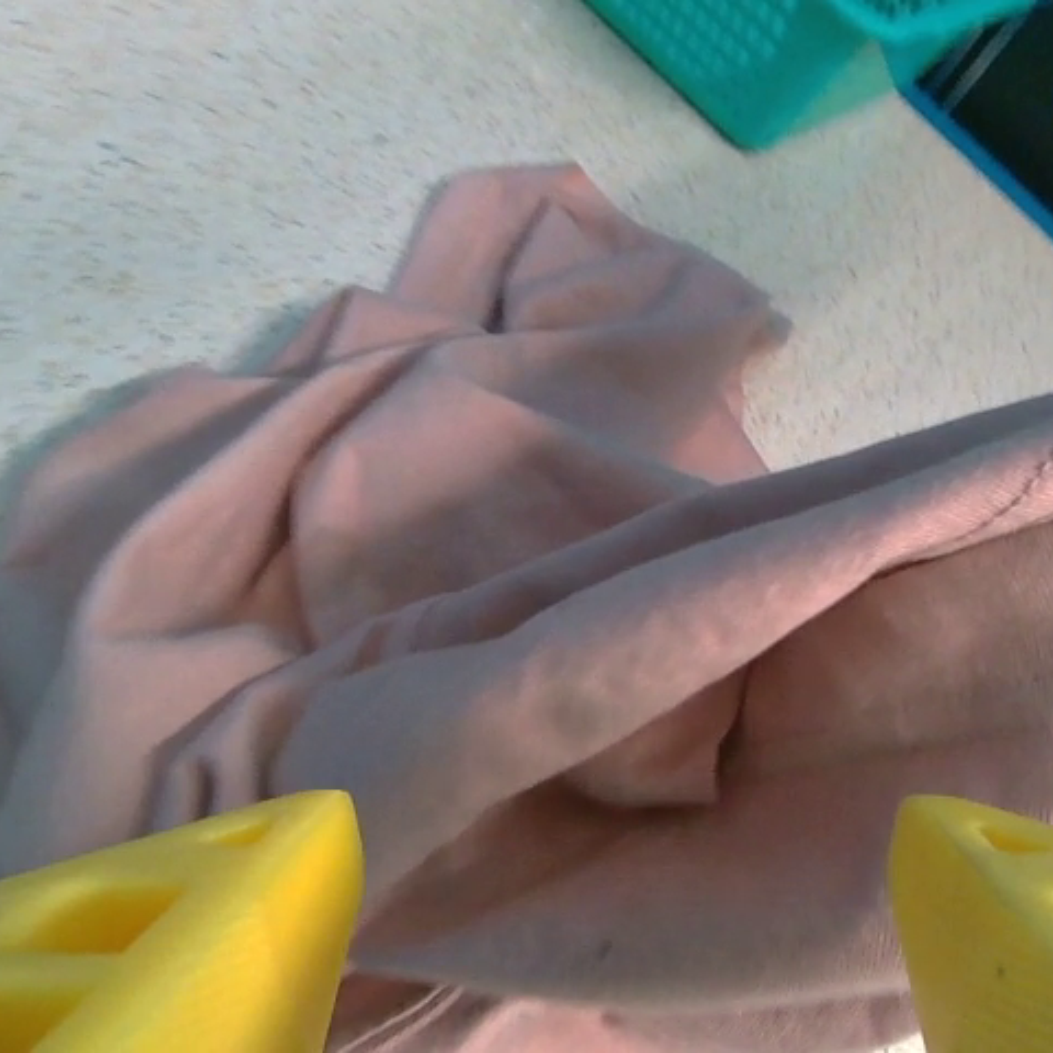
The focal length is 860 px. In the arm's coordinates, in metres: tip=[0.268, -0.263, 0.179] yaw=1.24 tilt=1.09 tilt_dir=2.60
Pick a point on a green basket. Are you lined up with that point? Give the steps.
Green basket: pixel (771, 66)
Spot straight below the gripper: (474, 921)
Error right in the image ≈ 0.119 m
Error up in the image ≈ 0.411 m
Image right, in the arm's axes = (cos(yaw), sin(yaw)) = (cos(1.24), sin(1.24)) = (0.325, 0.946)
Image up, in the arm's axes = (-sin(yaw), cos(yaw)) = (-0.946, 0.325)
Move = error right · image right + error up · image up = 0.119 · (0.325, 0.946) + 0.411 · (-0.946, 0.325) = (-0.350, 0.246) m
Target = tip + move = (0.268, -0.263) + (-0.350, 0.246) = (-0.082, -0.017) m
Distance to move = √((-0.350)² + 0.246²) = 0.428 m
Lined up (within 0.02 m)? 0.428 ≥ 0.02, so no
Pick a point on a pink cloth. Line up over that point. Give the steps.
Pink cloth: pixel (468, 564)
Spot straight below the gripper: (474, 921)
Error right in the image ≈ -0.006 m
Error up in the image ≈ 0.078 m
Image right, in the arm's axes = (cos(yaw), sin(yaw)) = (cos(1.24), sin(1.24)) = (0.325, 0.946)
Image up, in the arm's axes = (-sin(yaw), cos(yaw)) = (-0.946, 0.325)
Move = error right · image right + error up · image up = -0.006 · (0.325, 0.946) + 0.078 · (-0.946, 0.325) = (-0.076, 0.020) m
Target = tip + move = (0.268, -0.263) + (-0.076, 0.020) = (0.192, -0.243) m
Distance to move = √((-0.076)² + 0.020²) = 0.079 m
Lined up already (within 0.02 m)? 0.079 ≥ 0.02, so no
